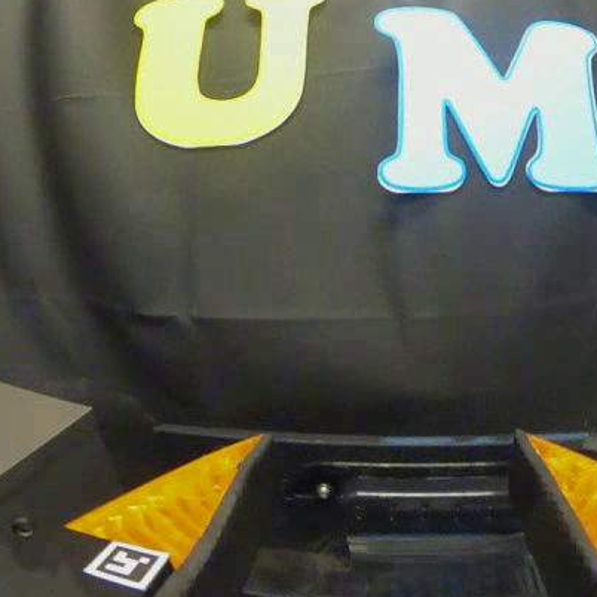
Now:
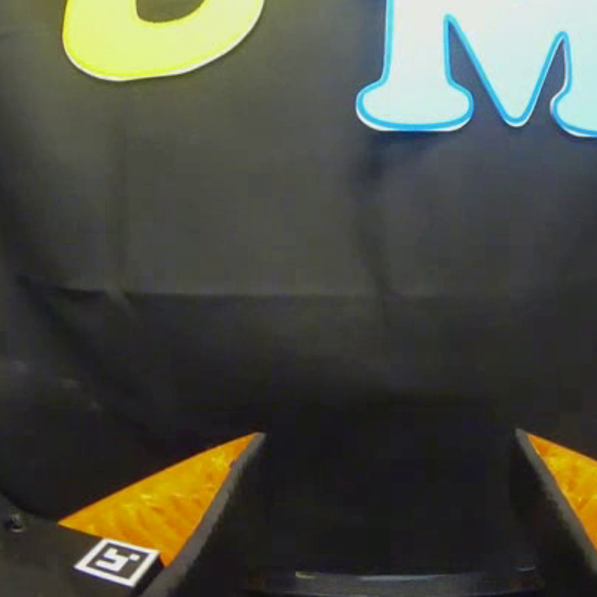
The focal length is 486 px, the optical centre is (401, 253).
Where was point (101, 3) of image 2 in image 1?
[168, 80]
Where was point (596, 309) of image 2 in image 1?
[573, 328]
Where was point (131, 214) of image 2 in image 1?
[198, 255]
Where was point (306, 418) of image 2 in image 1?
[329, 419]
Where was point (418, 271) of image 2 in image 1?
[428, 299]
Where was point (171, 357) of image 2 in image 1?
[228, 371]
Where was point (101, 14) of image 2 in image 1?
[169, 89]
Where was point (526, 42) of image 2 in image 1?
[506, 118]
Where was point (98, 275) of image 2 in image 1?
[167, 304]
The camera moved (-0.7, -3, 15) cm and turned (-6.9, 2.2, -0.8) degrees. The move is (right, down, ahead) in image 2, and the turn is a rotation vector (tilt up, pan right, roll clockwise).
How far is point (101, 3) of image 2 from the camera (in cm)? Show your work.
In image 1: (168, 80)
Lens distortion: too large to triangulate
Estimated depth ≈ 46.6 cm
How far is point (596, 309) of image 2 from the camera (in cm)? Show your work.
In image 1: (573, 328)
Lens distortion: too large to triangulate
Estimated depth ≈ 54.2 cm
